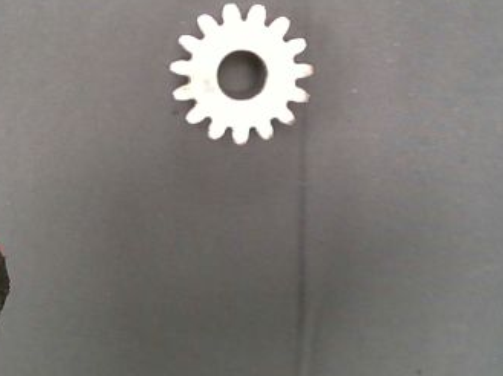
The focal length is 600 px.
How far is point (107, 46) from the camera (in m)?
0.195
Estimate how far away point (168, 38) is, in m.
0.195
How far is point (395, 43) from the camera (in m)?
0.202
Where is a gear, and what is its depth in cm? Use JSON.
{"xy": [236, 35], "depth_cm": 17.8}
